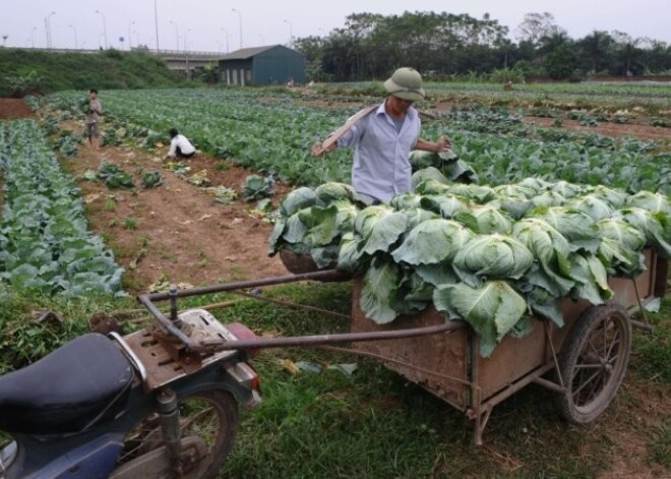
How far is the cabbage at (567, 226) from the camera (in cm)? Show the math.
Opposite edges: (535, 209), (596, 252)
Actual size ≈ 38.4 cm
Apparent size = √((596 - 535)² + (252 - 209)²) = 75 px
Focal length ≈ 560 px
Depth = focal length × actual size / apparent size = 560 × 38.4 / 75 = 286.7 cm
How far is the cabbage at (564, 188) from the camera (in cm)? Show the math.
Opposite edges: (548, 183), (581, 193)
Actual size ≈ 24.6 cm
Apparent size = √((581 - 548)² + (193 - 183)²) = 34 px
Depth = focal length × actual size / apparent size = 560 × 24.6 / 34 = 405.2 cm
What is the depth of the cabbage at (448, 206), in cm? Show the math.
Opposite edges: (420, 204), (468, 207)
Actual size ≈ 27.8 cm
Apparent size = √((468 - 420)² + (207 - 204)²) = 48 px
Depth = focal length × actual size / apparent size = 560 × 27.8 / 48 = 324.3 cm
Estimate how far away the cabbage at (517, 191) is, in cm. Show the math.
Opposite edges: (493, 188), (536, 193)
Actual size ≈ 29.9 cm
Apparent size = √((536 - 493)² + (193 - 188)²) = 43 px
Depth = focal length × actual size / apparent size = 560 × 29.9 / 43 = 389.4 cm
